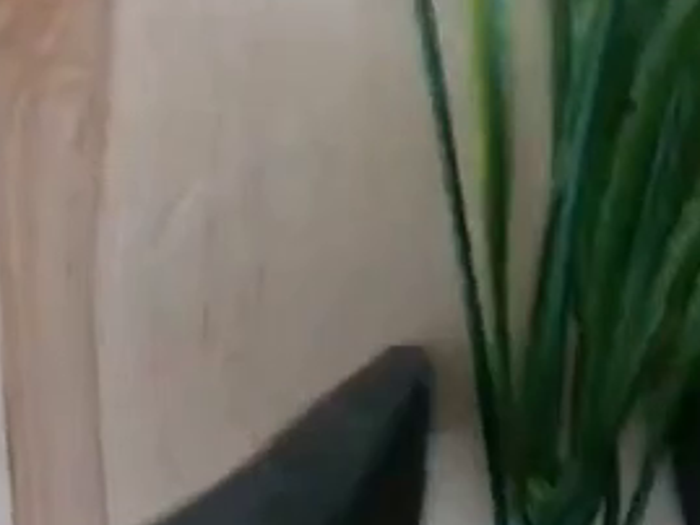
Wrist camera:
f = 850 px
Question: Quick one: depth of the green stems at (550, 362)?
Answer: 102 millimeters

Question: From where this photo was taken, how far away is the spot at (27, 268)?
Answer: 115 millimeters

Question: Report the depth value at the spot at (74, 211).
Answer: 111 millimeters

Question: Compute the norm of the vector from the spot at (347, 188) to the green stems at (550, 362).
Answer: 33 millimeters

